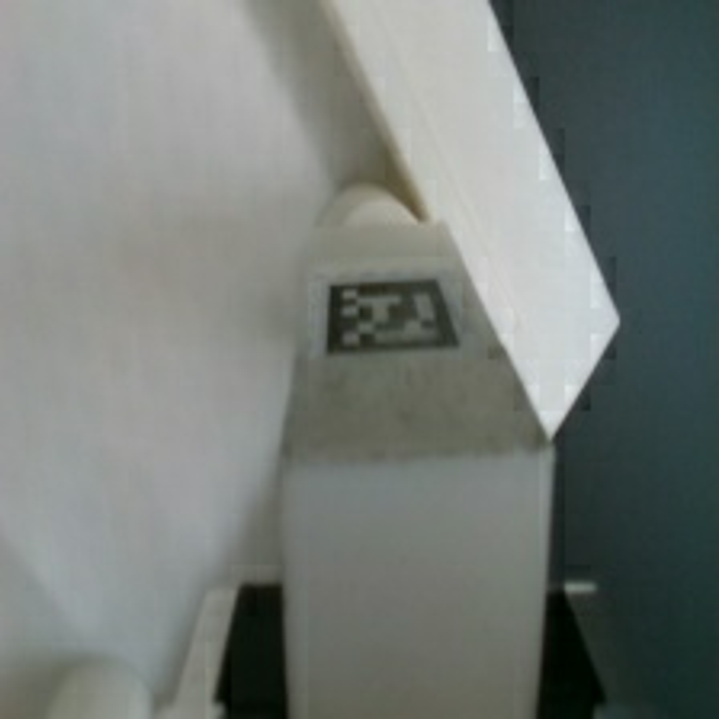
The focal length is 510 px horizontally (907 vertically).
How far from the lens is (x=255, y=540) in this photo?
15.7cm

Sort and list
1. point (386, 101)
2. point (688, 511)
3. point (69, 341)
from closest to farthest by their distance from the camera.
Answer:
point (386, 101)
point (69, 341)
point (688, 511)

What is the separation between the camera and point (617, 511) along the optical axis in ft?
0.572

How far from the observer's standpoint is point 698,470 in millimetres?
177

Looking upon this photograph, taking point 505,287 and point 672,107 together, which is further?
point 672,107

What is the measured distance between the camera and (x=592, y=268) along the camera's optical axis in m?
0.128

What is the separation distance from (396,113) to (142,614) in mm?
114

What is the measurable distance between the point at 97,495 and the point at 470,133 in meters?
0.119

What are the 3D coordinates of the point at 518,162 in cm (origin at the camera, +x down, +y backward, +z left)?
(-2.6, -12.1, -3.7)

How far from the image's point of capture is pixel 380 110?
0.119 meters

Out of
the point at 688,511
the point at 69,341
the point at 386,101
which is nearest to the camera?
the point at 386,101

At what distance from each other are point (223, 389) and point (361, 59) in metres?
0.068

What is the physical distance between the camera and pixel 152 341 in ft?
0.471

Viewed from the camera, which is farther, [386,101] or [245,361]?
[245,361]

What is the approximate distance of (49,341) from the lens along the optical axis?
140mm

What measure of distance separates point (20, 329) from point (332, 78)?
0.093 metres

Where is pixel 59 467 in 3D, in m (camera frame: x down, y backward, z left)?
(0.018, -0.146, 0.087)

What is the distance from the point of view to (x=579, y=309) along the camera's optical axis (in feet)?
0.424

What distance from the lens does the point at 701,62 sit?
0.506 ft

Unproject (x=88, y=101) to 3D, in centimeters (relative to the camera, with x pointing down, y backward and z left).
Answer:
(-3.7, -13.2, 7.1)

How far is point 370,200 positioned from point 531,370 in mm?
48

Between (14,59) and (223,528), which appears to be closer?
(14,59)

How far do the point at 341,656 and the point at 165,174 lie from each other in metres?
0.103
